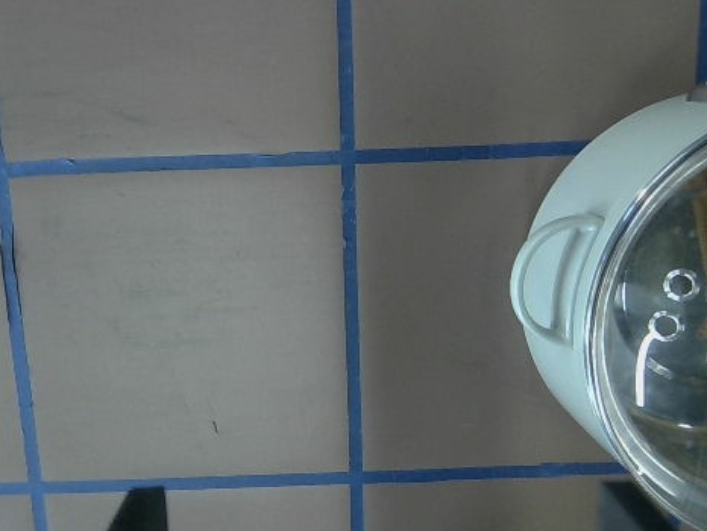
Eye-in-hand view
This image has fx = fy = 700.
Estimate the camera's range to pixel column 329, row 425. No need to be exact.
52 cm.
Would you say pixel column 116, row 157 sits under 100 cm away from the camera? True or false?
True.
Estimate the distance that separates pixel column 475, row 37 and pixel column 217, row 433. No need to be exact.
33 cm.
